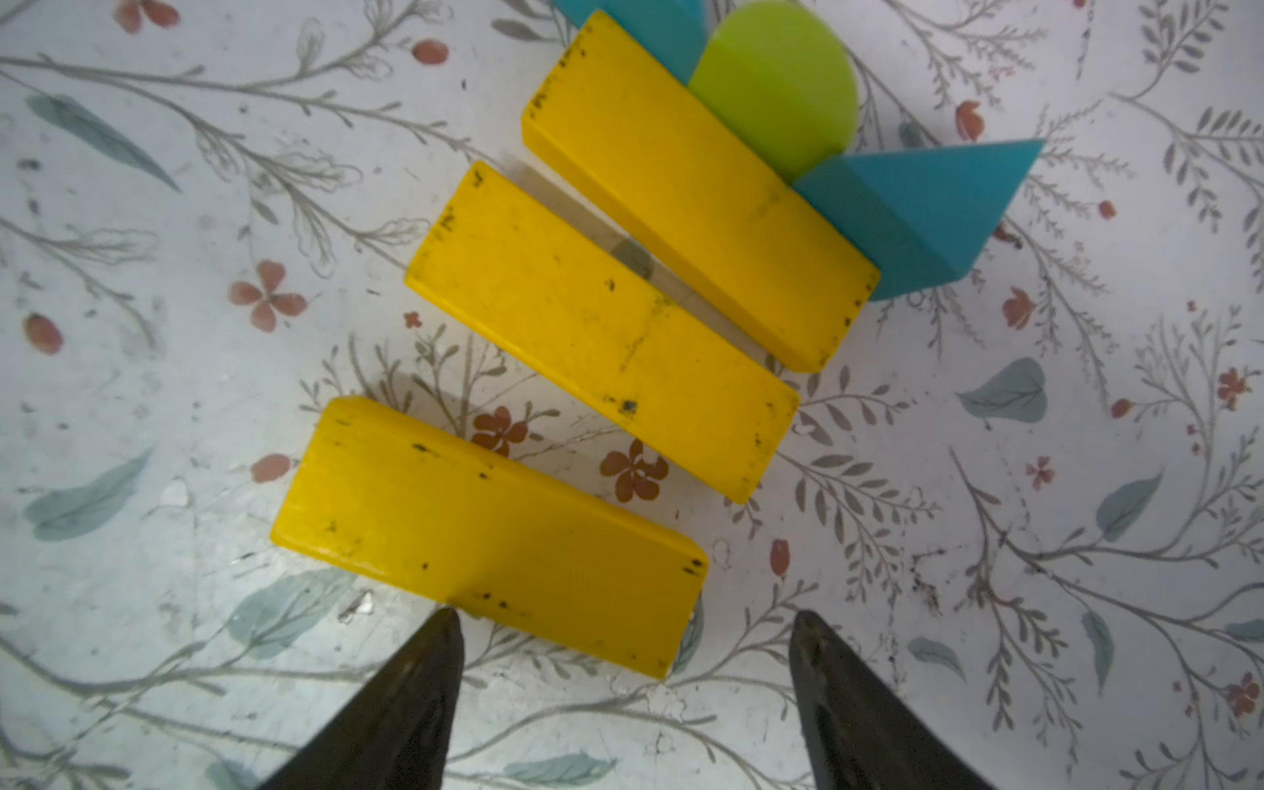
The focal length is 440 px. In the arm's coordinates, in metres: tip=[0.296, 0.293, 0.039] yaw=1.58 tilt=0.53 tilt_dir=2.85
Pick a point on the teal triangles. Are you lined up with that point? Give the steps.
Teal triangles: at (917, 211)
Spot straight below the gripper: (624, 628)
Error right in the image ≈ 0.062 m
Error up in the image ≈ 0.088 m
Image right, in the arm's axes = (cos(yaw), sin(yaw)) = (cos(1.58), sin(1.58)) = (-0.009, 1.000)
Image up, in the arm's axes = (-sin(yaw), cos(yaw)) = (-1.000, -0.009)
Move = error right × image right + error up × image up = 0.062 × (-0.009, 1.000) + 0.088 × (-1.000, -0.009) = (-0.089, 0.061) m
Target = tip + move = (0.296, 0.293) + (-0.089, 0.061) = (0.207, 0.354) m
Distance to move = √((-0.089)² + 0.061²) = 0.108 m
Lined up (within 0.02 m)? 0.108 ≥ 0.02, so no
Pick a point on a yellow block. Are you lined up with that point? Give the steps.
Yellow block: at (602, 328)
Spot straight below the gripper: (624, 628)
Error right in the image ≈ -0.006 m
Error up in the image ≈ 0.064 m
Image right, in the arm's axes = (cos(yaw), sin(yaw)) = (cos(1.58), sin(1.58)) = (-0.009, 1.000)
Image up, in the arm's axes = (-sin(yaw), cos(yaw)) = (-1.000, -0.009)
Move = error right × image right + error up × image up = -0.006 × (-0.009, 1.000) + 0.064 × (-1.000, -0.009) = (-0.064, -0.007) m
Target = tip + move = (0.296, 0.293) + (-0.064, -0.007) = (0.232, 0.286) m
Distance to move = √((-0.064)² + (-0.007)²) = 0.064 m
Lined up (within 0.02 m)? 0.064 ≥ 0.02, so no
